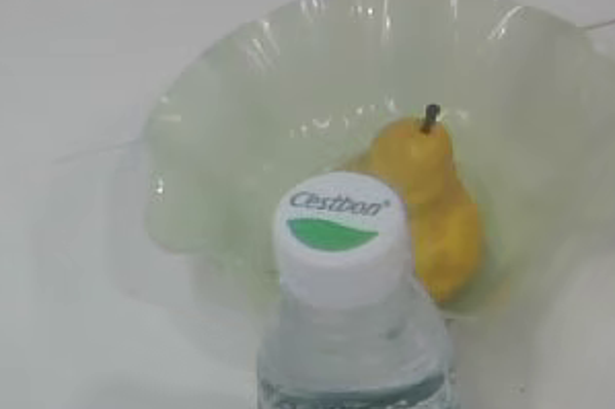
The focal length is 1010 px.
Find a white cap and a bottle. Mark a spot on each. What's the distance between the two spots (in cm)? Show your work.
White cap: pixel (340, 222), depth ≈ 23.6 cm
Bottle: pixel (354, 362), depth ≈ 25.3 cm
Offset in the image plane ≈ 3.5 cm
Depth offset = 25.3 - 23.6 = 1.7 cm
Distance = √(offset in the image plane² + depth offset²) = √(3.5² + 1.7²) = 3.9 cm
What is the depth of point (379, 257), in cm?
23.1
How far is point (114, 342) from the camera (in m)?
0.452
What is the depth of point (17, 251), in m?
0.500
